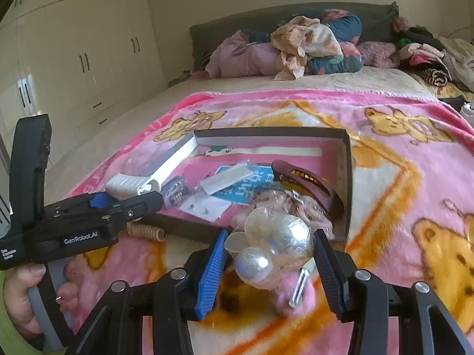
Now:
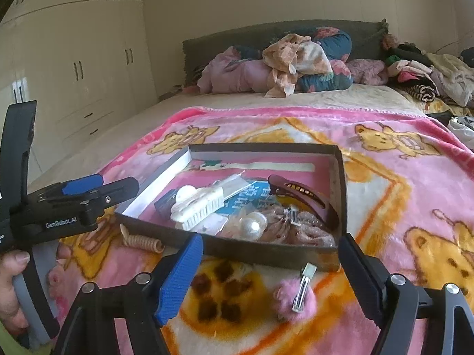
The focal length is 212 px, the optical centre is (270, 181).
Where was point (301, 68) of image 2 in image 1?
[310, 50]
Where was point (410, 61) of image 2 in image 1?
[421, 45]
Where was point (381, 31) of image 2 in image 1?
[392, 13]
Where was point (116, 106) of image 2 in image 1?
[125, 95]
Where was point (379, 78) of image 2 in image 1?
[390, 61]
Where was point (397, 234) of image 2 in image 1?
[405, 225]
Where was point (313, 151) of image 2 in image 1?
[321, 135]
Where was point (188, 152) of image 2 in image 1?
[194, 138]
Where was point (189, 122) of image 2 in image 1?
[196, 107]
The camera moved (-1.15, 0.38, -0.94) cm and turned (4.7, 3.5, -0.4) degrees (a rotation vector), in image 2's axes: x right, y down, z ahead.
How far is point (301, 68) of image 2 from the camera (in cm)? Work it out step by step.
In image 1: (310, 50)
Lens distortion: too large to triangulate
Estimated depth ~ 105.6 cm
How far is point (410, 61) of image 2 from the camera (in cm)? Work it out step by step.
In image 1: (421, 45)
Lens distortion: too large to triangulate
Estimated depth ~ 110.6 cm
